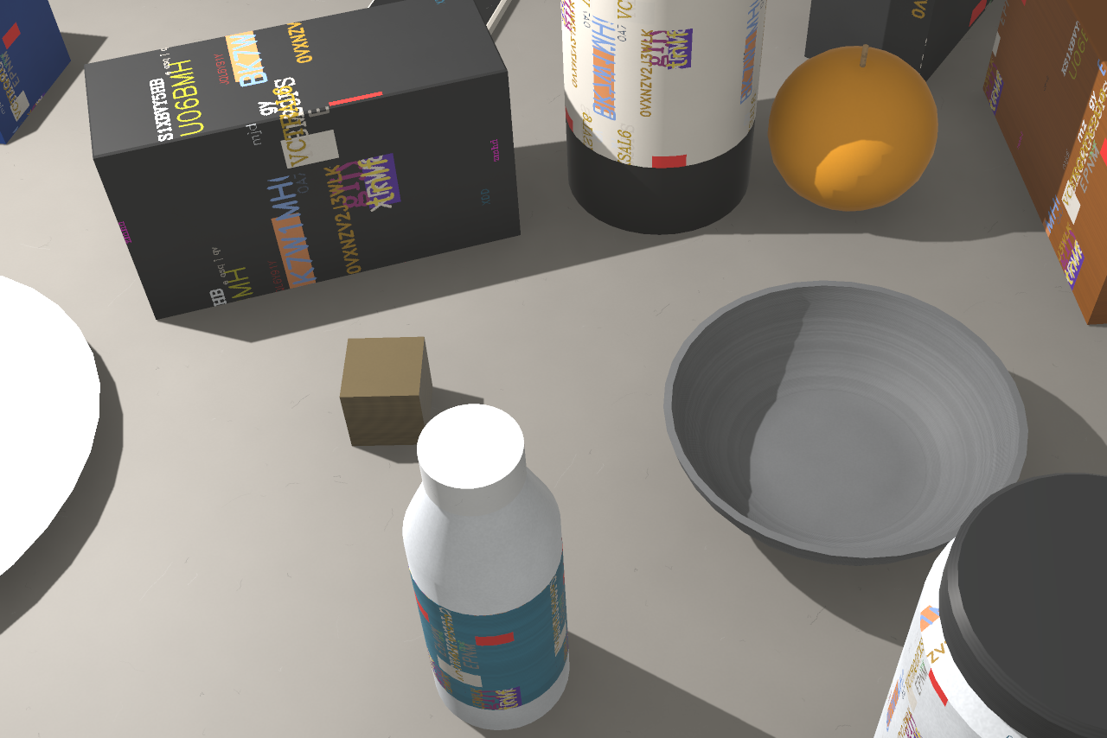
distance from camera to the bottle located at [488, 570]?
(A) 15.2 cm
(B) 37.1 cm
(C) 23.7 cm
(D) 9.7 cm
B
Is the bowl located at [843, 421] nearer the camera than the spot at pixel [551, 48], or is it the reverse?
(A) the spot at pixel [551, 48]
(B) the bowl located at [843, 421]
B
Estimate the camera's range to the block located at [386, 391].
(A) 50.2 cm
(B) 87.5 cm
A
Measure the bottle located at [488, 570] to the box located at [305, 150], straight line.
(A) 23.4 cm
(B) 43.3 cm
A
